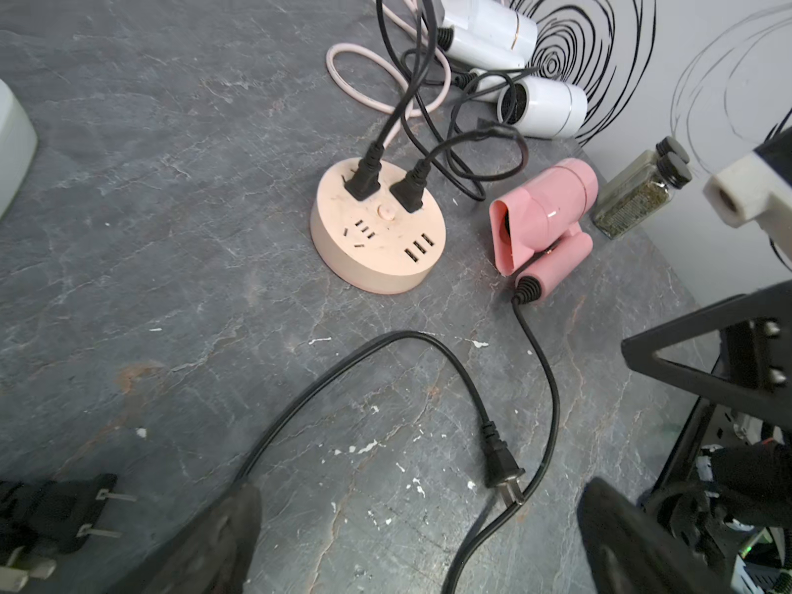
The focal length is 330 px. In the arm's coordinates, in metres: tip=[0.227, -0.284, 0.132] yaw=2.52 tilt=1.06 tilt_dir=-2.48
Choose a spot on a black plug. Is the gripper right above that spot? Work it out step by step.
Black plug: pixel (361, 184)
Spot straight below the gripper: (326, 498)
Error right in the picture ≈ -0.010 m, after correcting for the viewing angle (in raw pixels, the point is right of the landing spot)
Error up in the picture ≈ 0.194 m
Picture right, in the arm's axes = (cos(yaw), sin(yaw)) = (cos(2.52), sin(2.52)) = (-0.813, 0.582)
Picture up, in the arm's axes = (-sin(yaw), cos(yaw)) = (-0.582, -0.813)
Move = error right × picture right + error up × picture up = -0.010 × (-0.813, 0.582) + 0.194 × (-0.582, -0.813) = (-0.105, -0.164) m
New position = tip + move = (0.227, -0.284) + (-0.105, -0.164) = (0.122, -0.448) m
Distance to move = √((-0.105)² + (-0.164)²) = 0.195 m
Lined up (within 0.02 m)? 0.195 ≥ 0.02, so no
